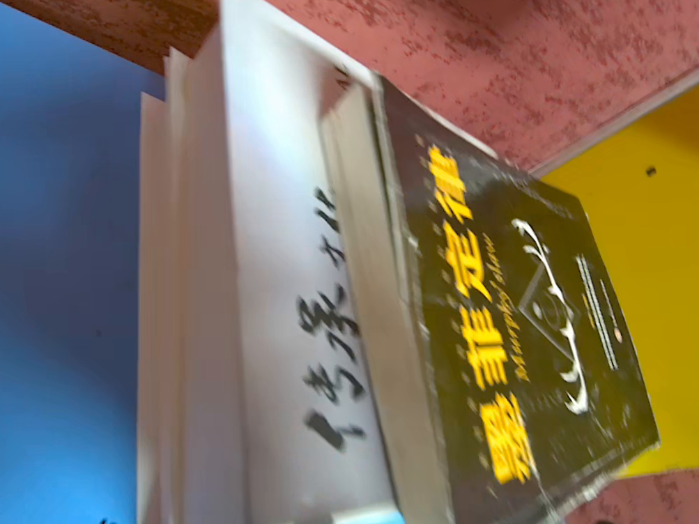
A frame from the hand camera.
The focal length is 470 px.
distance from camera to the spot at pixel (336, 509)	11.9 cm
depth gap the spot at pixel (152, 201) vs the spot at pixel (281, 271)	5.6 cm
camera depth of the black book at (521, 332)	18.4 cm
